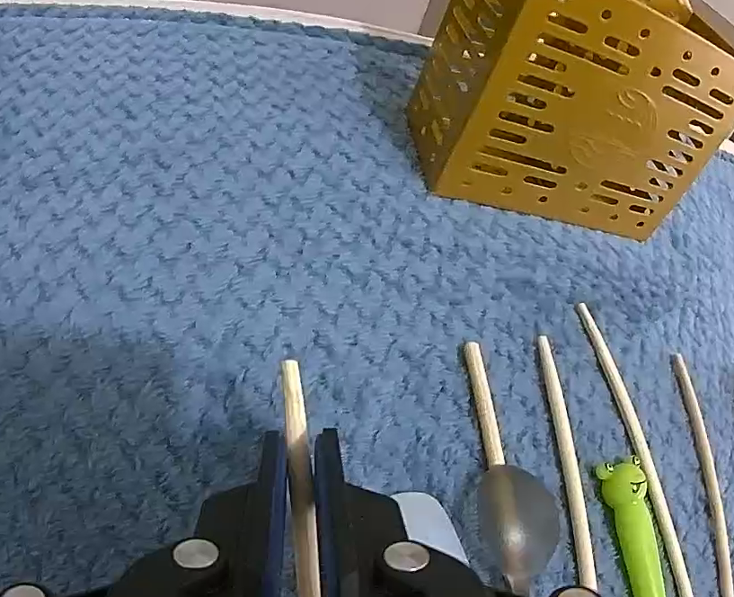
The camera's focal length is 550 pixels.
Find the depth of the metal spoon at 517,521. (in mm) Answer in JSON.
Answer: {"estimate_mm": 170}
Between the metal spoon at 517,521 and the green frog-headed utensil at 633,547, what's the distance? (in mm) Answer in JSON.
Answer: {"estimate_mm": 57}
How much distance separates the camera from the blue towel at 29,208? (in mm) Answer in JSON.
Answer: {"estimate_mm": 193}
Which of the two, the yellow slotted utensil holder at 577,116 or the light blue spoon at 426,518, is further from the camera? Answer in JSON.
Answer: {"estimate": "yellow slotted utensil holder"}
